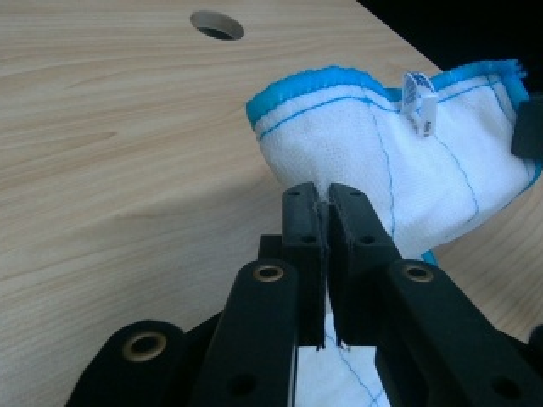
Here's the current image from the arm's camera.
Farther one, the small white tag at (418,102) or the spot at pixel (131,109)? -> The spot at pixel (131,109)
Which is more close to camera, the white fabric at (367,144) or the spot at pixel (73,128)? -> The white fabric at (367,144)
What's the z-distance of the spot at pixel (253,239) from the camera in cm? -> 20.7cm
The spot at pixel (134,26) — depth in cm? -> 30.0cm
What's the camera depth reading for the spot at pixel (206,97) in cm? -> 27.1cm
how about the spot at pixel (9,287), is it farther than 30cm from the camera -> No
